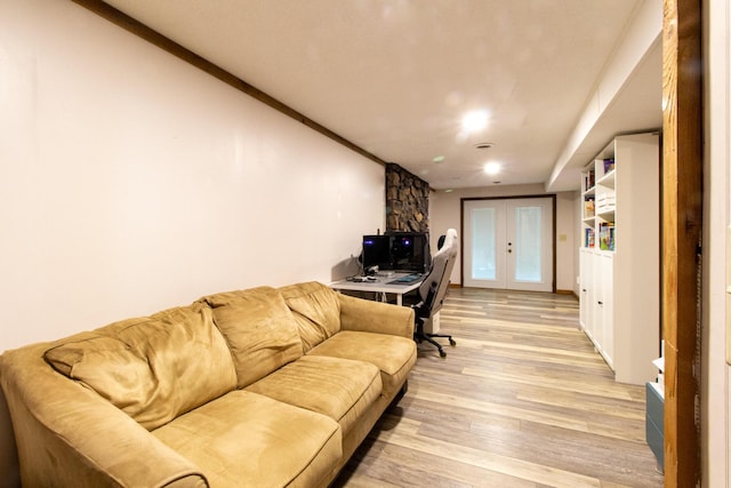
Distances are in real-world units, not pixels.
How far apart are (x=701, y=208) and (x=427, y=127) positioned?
273 cm

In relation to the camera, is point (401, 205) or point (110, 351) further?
point (401, 205)

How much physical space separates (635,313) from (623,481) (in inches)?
59.6

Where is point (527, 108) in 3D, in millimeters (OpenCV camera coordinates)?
(1344, -1131, 2703)

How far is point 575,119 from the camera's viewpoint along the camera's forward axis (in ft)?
9.66

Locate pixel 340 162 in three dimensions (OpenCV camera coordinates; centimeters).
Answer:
(-27, -89, 357)

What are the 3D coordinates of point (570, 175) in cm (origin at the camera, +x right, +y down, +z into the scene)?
(289, -97, 459)

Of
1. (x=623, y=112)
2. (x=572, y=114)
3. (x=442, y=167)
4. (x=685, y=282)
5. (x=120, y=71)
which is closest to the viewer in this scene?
(x=685, y=282)

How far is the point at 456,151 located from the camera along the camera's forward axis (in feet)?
13.3

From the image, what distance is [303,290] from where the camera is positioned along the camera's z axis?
2539mm

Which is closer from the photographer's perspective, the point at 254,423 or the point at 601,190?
the point at 254,423

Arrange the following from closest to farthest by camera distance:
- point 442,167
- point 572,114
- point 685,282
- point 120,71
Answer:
point 685,282 → point 120,71 → point 572,114 → point 442,167

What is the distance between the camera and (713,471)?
0.63 m

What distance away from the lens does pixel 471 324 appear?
442 cm

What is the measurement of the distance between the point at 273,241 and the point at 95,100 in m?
1.36

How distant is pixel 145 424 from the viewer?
1.27 metres

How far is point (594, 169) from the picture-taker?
11.5 ft

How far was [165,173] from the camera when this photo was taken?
180cm

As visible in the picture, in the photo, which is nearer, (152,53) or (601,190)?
(152,53)

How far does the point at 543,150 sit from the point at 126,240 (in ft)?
14.1

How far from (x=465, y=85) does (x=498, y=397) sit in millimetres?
2314

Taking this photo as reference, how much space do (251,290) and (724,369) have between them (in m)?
2.12

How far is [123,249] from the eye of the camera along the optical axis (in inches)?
63.4
